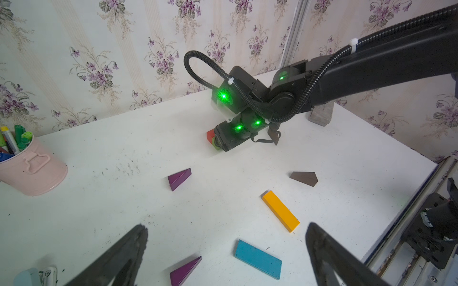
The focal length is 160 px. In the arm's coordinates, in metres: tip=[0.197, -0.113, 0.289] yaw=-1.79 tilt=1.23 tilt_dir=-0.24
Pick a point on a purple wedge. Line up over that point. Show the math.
Purple wedge: pixel (184, 271)
Spot straight below the gripper: (220, 282)
Offset right in the image ~ -0.064 m
Offset up in the image ~ 0.011 m
Image right, in the arm's axes = (cos(yaw), sin(yaw)) = (cos(-1.79), sin(-1.79)) = (-0.217, -0.976)
Image up, in the arm's axes = (-sin(yaw), cos(yaw)) = (0.976, -0.217)
Move = offset right * image right + offset up * image up = -0.064 * (-0.217, -0.976) + 0.011 * (0.976, -0.217) = (0.025, 0.060) m
Goal = tip + move = (0.197, -0.113) + (0.025, 0.060) = (0.222, -0.053) m
Distance to move = sqrt(0.025**2 + 0.060**2) = 0.065 m
Lined up to begin with (within 0.02 m)? 0.065 >= 0.02, so no
